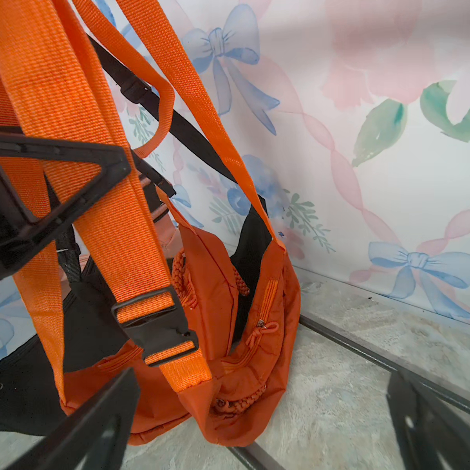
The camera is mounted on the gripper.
How far does the TCP still need to travel forward to reach the level of the orange bag at (x=13, y=51)? -> approximately 0.090m
How far apart sideways are the gripper tips and the orange bag at (x=13, y=51), and in what direction? -> 0.126m left
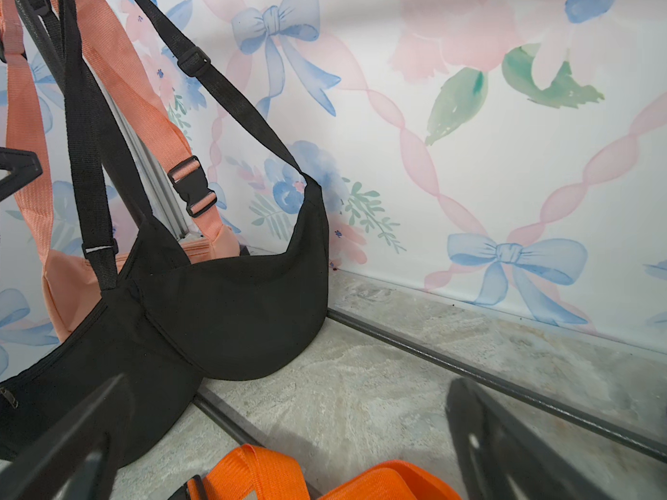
How far does the TCP still need to travel forward to reach the level of the orange strap at (x=256, y=469)? -> approximately 0.103m
How far apart sideways are the gripper tips and the orange strap at (x=256, y=469), and in what direction? -> 0.037m left
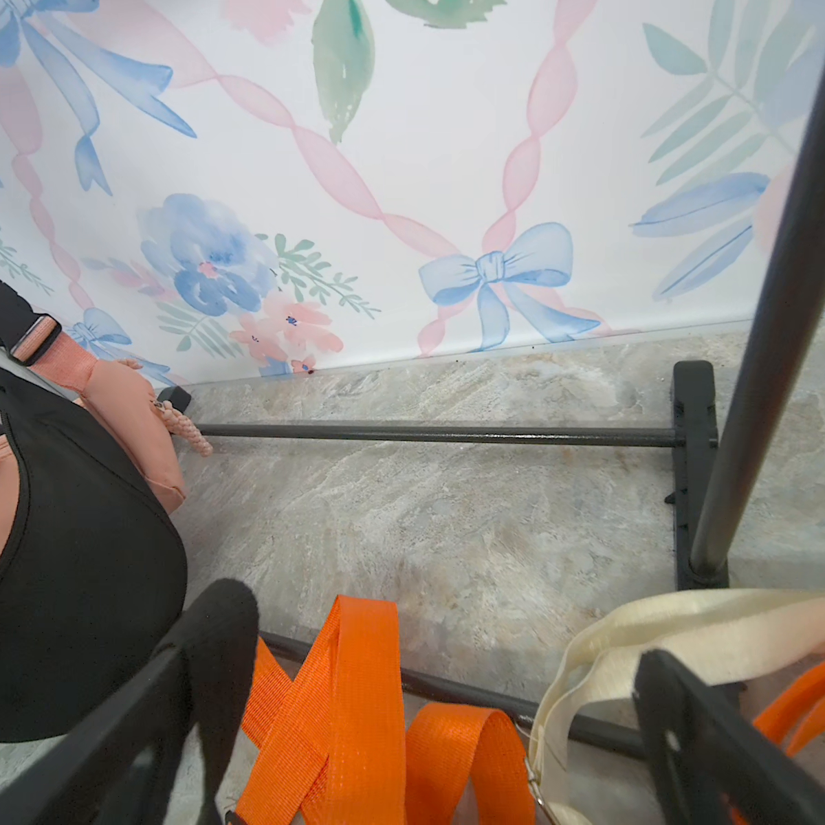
How far does the TCP still need to travel forward to reach the level of the orange strap at (x=344, y=766)? -> approximately 0.068m
How far apart sideways are the gripper tips and the orange strap at (x=344, y=766), and in what direction? -> 0.039m left
